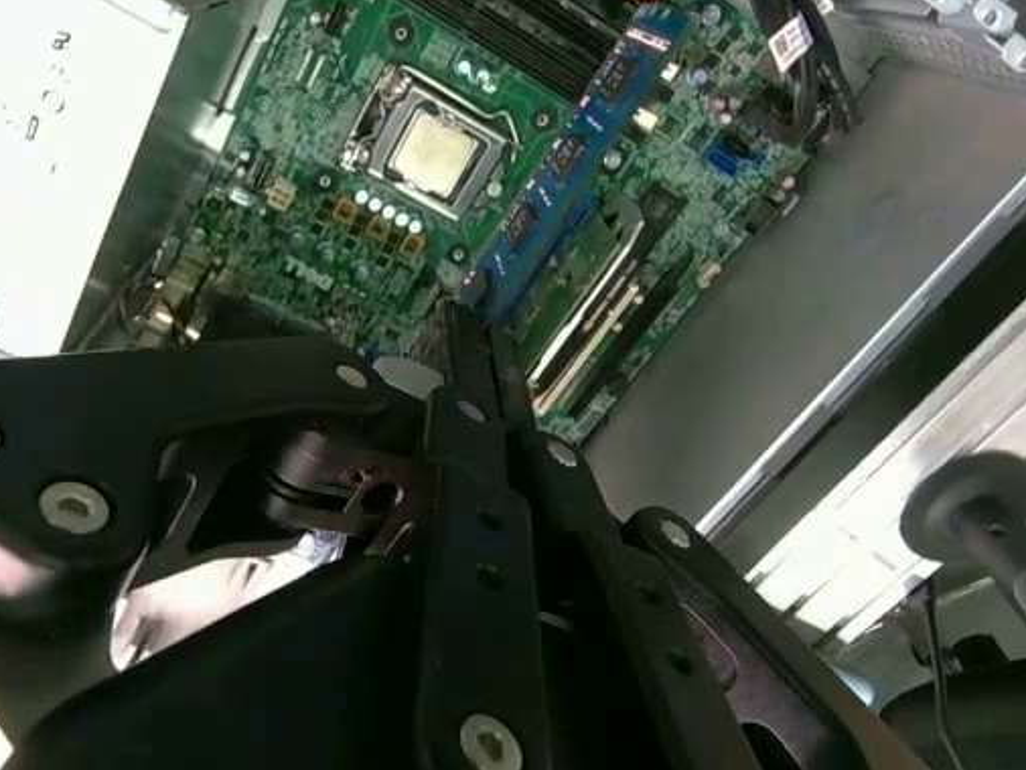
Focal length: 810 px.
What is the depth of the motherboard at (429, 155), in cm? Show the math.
Actual size ≈ 25.1 cm
Opposite edges: (240, 102), (741, 243)
Size in the image = √((741 − 240)² + (243 − 102)²) = 520 px
Distance from the camera = focal length × actual size / size in the image = 810 × 25.1 / 520 = 39.1 cm
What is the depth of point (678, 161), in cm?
37.9
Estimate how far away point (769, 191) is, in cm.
37.8
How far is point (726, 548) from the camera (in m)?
0.299
